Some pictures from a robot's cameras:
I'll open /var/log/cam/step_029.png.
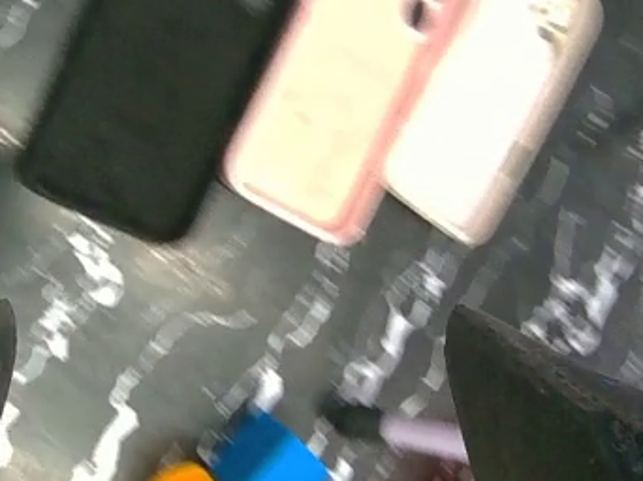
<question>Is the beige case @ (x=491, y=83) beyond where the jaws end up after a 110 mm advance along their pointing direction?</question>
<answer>yes</answer>
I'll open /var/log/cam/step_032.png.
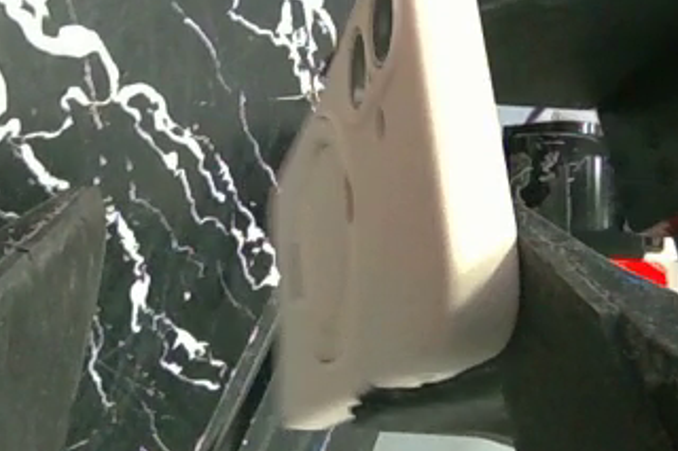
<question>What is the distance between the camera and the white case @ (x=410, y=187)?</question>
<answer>I'd estimate 133 mm.</answer>
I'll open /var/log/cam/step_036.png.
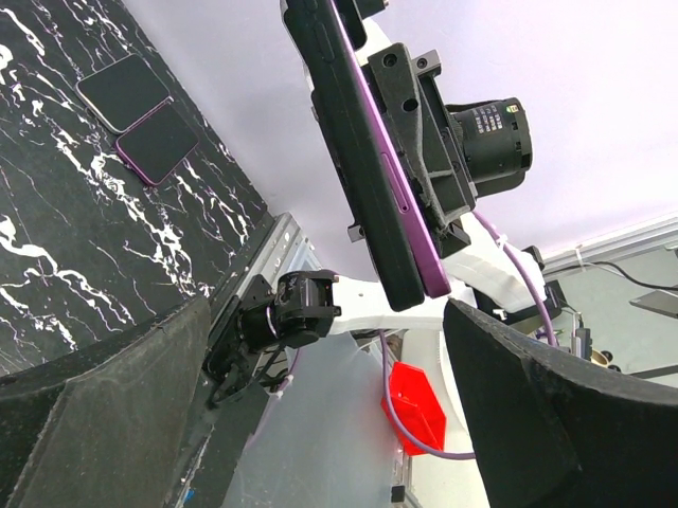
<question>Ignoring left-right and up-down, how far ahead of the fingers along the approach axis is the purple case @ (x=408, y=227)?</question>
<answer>8 mm.</answer>
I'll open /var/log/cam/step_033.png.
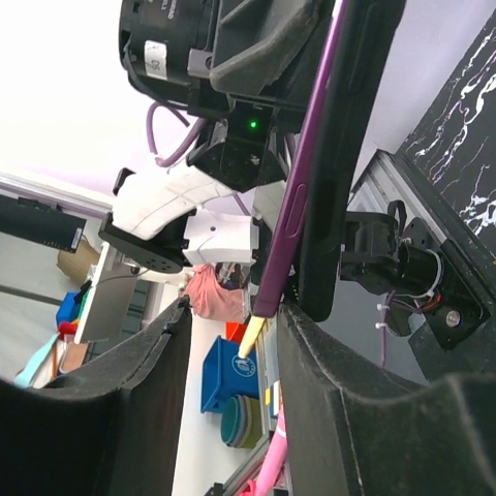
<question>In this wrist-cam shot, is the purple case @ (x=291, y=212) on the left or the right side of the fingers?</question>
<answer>My answer: right.</answer>
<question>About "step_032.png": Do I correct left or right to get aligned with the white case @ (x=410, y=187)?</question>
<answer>For the white case @ (x=410, y=187), it's right.</answer>
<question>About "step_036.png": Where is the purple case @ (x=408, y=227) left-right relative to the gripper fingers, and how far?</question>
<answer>Looks like 26 mm right.</answer>
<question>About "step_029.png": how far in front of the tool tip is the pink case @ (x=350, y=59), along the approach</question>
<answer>About 197 mm, forward only.</answer>
